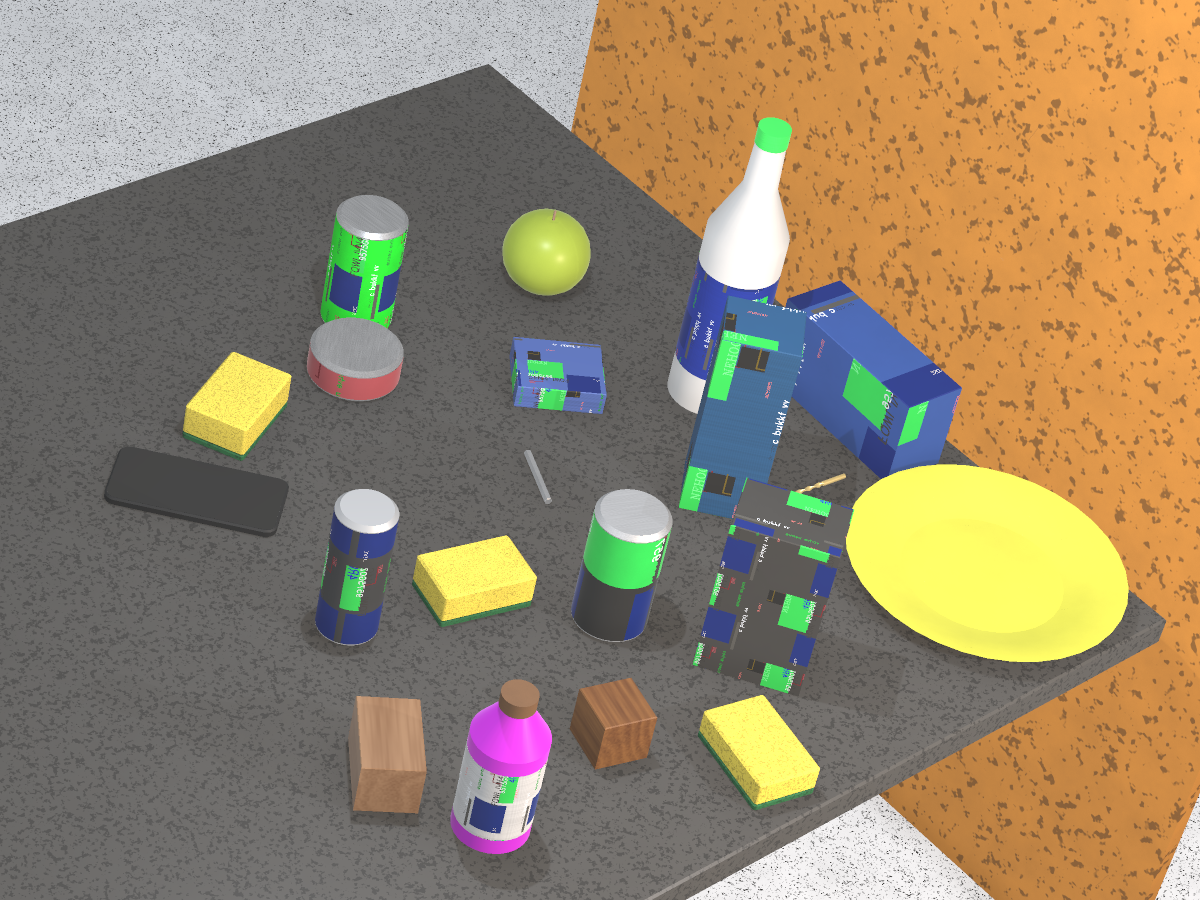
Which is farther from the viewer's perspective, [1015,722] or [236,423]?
[1015,722]

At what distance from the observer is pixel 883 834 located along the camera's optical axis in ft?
11.906

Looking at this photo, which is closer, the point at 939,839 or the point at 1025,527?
the point at 1025,527

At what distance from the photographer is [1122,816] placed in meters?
3.393

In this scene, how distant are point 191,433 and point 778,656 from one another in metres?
0.555

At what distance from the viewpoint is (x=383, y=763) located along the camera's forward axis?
2.652 metres

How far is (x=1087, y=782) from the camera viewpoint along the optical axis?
3.415 meters

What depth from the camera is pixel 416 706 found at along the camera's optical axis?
2707 millimetres

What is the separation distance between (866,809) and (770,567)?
923 millimetres

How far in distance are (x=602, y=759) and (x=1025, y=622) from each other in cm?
45.1

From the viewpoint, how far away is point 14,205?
419.0 centimetres

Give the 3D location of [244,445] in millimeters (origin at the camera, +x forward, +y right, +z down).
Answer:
(2957, -310, -4)

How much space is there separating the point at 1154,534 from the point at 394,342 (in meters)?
0.751

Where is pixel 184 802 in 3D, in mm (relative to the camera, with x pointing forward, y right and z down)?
(2650, -324, 275)

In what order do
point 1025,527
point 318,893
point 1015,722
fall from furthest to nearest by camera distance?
point 1015,722, point 1025,527, point 318,893

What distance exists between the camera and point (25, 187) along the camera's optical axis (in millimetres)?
4222

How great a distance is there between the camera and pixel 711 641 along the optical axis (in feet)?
9.358
